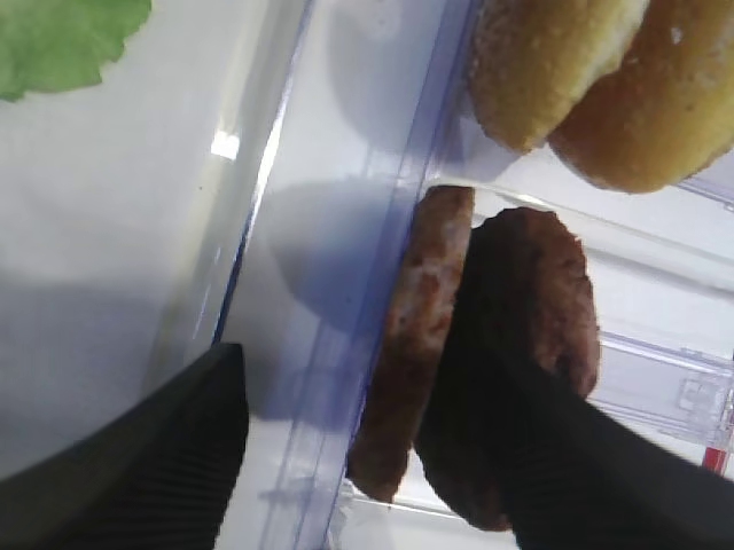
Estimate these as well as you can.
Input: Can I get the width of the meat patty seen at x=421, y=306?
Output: Around 13 mm across.
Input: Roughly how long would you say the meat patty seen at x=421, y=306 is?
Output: Best guess, 79 mm.
